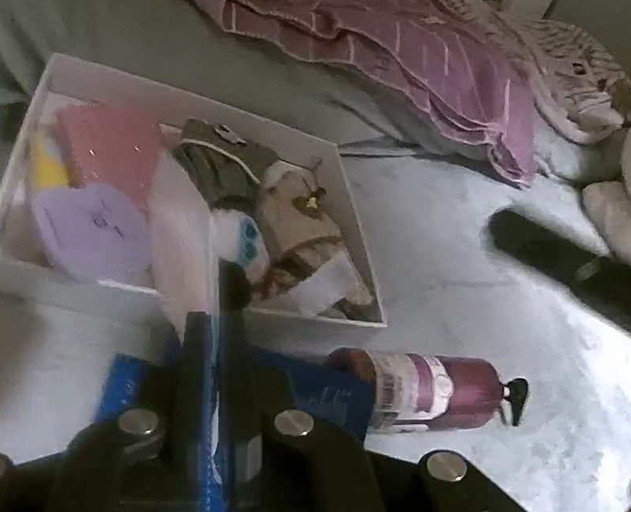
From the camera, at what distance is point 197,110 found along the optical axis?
15.00 inches

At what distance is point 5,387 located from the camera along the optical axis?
21.1 centimetres

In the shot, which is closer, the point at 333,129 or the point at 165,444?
the point at 165,444

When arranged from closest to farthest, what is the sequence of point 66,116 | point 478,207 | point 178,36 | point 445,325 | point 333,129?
point 66,116, point 178,36, point 445,325, point 333,129, point 478,207

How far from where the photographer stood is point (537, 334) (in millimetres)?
495

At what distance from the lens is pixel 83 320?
0.261 metres

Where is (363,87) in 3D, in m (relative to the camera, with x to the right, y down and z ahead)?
(0.053, -0.169, 0.477)

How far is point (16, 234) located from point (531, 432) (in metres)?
0.438

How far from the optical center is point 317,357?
33.7 cm

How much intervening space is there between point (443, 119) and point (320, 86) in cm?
18.6

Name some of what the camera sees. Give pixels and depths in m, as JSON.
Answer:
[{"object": "purple pump bottle", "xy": [422, 391], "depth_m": 0.298}, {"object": "white box", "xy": [88, 292], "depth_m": 0.246}]

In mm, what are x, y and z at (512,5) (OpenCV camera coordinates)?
(686, -774, 1356)

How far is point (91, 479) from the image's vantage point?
6.3 cm

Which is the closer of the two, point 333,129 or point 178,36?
point 178,36

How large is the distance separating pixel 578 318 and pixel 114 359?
21.72 inches

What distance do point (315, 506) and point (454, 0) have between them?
1105 millimetres

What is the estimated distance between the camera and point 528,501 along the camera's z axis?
0.340 m

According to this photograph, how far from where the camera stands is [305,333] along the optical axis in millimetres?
317
